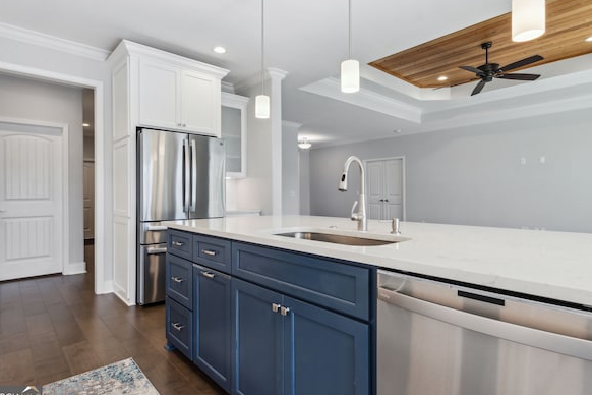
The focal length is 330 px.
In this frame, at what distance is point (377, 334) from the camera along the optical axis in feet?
3.39

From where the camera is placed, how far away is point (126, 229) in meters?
3.28

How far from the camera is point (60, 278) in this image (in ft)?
14.0

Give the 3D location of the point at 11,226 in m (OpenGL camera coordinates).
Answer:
(-3.53, -0.36, -4.15)

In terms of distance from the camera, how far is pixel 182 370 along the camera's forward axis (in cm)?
204

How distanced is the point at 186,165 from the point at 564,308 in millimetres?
3259

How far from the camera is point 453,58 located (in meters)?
4.18

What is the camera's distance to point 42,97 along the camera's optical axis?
14.1 ft

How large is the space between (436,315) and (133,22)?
11.0 ft

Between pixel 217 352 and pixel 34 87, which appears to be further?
pixel 34 87

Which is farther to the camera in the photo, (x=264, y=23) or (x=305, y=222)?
(x=264, y=23)

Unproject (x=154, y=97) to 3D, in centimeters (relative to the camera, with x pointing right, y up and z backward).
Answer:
(-143, 101, -331)

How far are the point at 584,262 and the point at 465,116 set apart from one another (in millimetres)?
6563

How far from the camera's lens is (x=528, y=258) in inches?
38.2

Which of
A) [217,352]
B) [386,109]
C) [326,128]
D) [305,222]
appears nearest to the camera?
[217,352]

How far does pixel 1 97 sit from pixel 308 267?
4.79 metres

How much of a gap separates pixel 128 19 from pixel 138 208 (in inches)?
67.2

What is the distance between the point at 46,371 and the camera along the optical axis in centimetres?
205

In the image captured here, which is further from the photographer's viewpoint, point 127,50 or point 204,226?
point 127,50

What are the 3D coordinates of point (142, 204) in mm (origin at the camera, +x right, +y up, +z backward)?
(-1471, -61, -3179)

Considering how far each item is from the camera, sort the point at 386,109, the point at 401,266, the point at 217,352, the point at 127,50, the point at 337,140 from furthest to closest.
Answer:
the point at 337,140
the point at 386,109
the point at 127,50
the point at 217,352
the point at 401,266

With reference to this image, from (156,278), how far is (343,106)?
3.90 metres

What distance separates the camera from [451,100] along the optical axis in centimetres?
583
